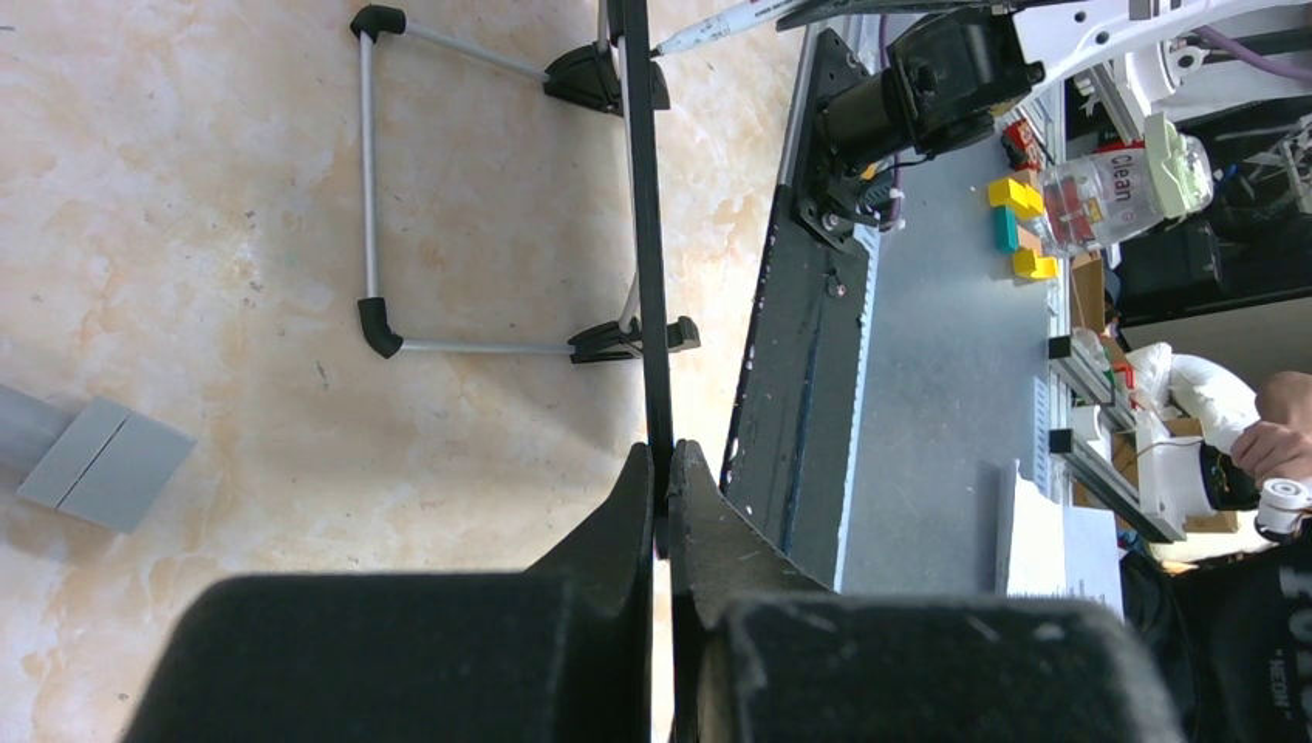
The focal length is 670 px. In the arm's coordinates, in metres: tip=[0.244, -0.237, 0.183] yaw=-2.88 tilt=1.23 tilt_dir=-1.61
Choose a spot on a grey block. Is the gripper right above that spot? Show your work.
Grey block: at (129, 472)
Spot straight below the gripper: (403, 495)
Gap right in the picture ≈ -0.093 m
Gap up in the picture ≈ 0.001 m
Picture right, in the arm's axes = (cos(yaw), sin(yaw)) = (cos(-2.88), sin(-2.88)) = (-0.966, -0.259)
Picture up, in the arm's axes = (-sin(yaw), cos(yaw)) = (0.259, -0.966)
Move = gap right × picture right + gap up × picture up = -0.093 × (-0.966, -0.259) + 0.001 × (0.259, -0.966) = (0.090, 0.023) m
Goal = tip + move = (0.244, -0.237) + (0.090, 0.023) = (0.334, -0.214) m
Length of the move = √(0.090² + 0.023²) = 0.093 m
Lined up (within 0.02 m)? 0.093 ≥ 0.02, so no
